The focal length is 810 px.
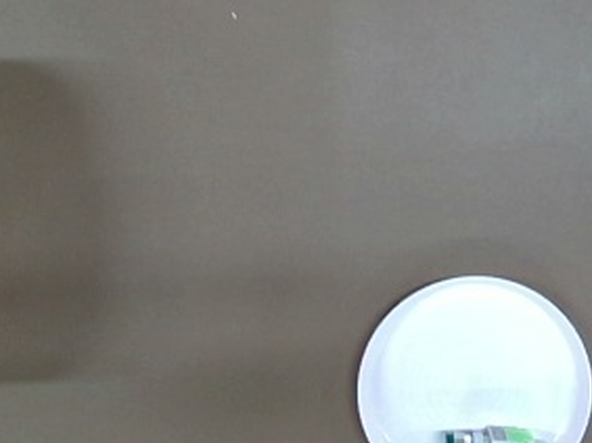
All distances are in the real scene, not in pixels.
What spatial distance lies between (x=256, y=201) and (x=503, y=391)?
247 mm

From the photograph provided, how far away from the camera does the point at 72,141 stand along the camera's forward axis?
0.66m

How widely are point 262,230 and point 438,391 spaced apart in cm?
18.9

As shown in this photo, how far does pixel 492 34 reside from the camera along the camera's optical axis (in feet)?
2.01

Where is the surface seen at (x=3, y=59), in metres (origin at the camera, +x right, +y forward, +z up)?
(-0.226, 0.662, 0.127)

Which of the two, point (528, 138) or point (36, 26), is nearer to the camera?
point (528, 138)

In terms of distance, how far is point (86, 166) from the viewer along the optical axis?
0.66 metres

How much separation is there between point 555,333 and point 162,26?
0.39 meters

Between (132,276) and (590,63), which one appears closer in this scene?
(590,63)

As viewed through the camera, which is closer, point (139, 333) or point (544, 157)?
point (544, 157)

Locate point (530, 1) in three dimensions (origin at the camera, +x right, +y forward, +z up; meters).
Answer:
(0.180, 0.606, 0.171)

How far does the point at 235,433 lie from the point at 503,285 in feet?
0.81

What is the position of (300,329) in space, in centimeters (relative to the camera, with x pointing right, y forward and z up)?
(0.5, 65.0, -8.6)

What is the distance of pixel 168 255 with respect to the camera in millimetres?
659

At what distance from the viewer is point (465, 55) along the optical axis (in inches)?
24.25

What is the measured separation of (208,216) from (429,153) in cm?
18.1

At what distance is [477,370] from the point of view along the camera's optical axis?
631mm

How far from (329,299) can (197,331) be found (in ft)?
0.36

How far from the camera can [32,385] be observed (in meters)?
0.68

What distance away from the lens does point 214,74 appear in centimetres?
64.2

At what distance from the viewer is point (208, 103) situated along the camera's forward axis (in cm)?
64.4
